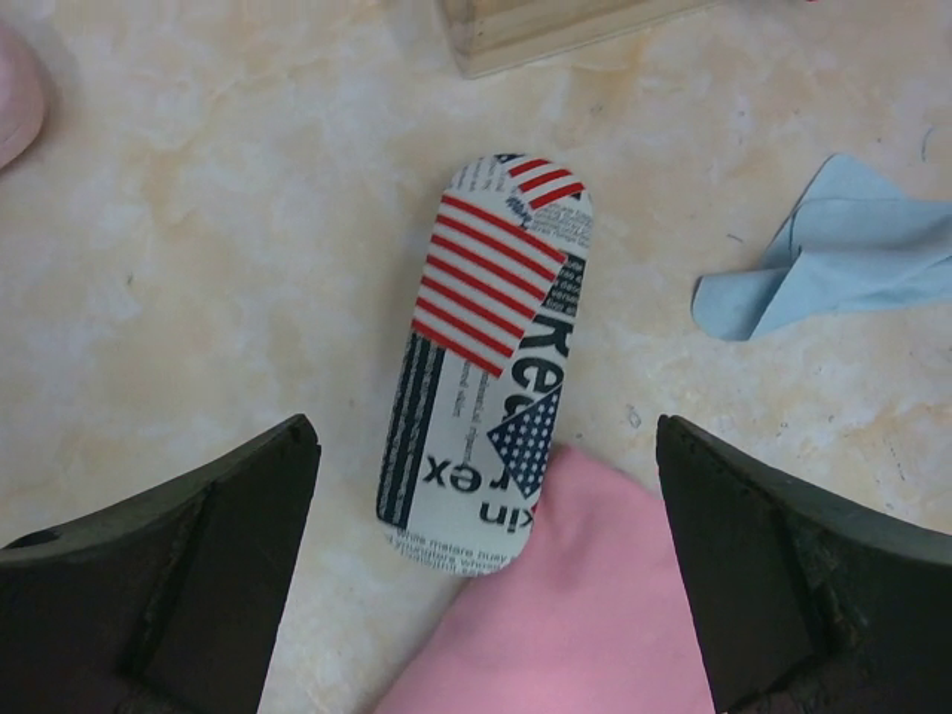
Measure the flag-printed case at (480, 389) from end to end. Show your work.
True size ≈ 15.6 cm
Endpoints: (443, 569), (528, 157)
Apparent size = √((528 - 443)² + (569 - 157)²) = 421 px
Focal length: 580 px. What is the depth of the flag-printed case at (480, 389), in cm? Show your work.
Depth = focal length · true size / apparent size = 580 · 15.6 / 421 = 21.5 cm
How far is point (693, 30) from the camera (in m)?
0.26
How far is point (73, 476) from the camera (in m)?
0.23
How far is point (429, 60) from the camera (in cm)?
24.7
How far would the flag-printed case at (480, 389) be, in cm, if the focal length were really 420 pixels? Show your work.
Depth = focal length · true size / apparent size = 420 · 15.6 / 421 = 15.6 cm
